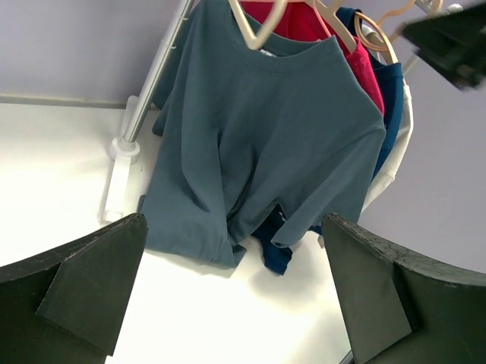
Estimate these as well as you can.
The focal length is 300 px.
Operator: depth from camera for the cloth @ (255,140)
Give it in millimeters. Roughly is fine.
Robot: 565 mm
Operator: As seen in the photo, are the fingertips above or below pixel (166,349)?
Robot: Above
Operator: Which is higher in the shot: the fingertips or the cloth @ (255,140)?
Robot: The cloth @ (255,140)
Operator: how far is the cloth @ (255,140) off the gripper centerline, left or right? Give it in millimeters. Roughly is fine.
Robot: Right 27 mm
